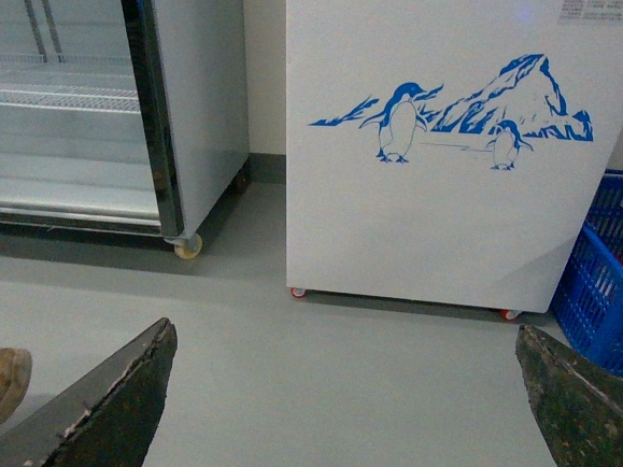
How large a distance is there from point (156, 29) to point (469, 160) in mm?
525

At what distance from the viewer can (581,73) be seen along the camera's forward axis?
1.966ft

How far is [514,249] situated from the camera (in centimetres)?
74.9

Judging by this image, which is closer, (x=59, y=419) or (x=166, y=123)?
(x=59, y=419)

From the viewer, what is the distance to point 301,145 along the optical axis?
27.81 inches

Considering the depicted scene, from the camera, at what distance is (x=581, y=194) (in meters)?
0.69

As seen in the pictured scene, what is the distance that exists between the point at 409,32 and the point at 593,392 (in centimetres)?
62.1

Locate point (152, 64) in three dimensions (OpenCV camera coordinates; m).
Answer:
(-0.252, -0.268, 0.683)

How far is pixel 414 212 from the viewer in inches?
29.13

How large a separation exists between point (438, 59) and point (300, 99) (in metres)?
0.21

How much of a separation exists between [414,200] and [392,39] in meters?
0.26

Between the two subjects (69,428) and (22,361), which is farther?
(22,361)

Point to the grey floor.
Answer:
(319, 382)

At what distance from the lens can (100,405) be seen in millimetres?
69

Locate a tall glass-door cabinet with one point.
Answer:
(71, 101)

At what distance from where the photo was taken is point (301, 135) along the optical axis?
69.8 cm

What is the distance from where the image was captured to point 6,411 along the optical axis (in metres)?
0.60

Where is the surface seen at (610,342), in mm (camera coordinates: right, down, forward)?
(505, 184, 717)
